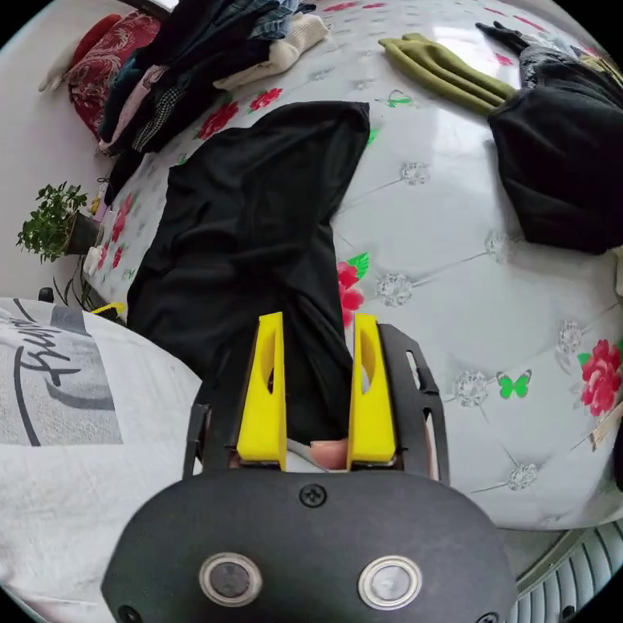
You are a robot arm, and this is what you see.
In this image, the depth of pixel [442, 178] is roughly 23.7 cm.
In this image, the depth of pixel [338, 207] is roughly 28.9 cm.
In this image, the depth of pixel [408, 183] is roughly 25.4 cm.
